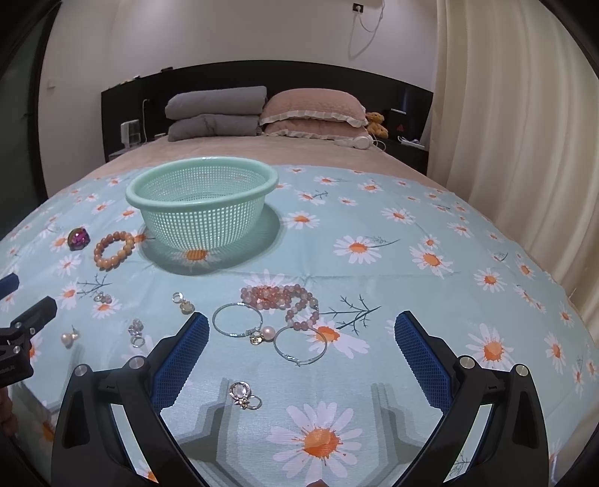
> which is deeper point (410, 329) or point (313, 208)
point (313, 208)
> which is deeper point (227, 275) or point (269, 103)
point (269, 103)
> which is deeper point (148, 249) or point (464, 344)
point (148, 249)
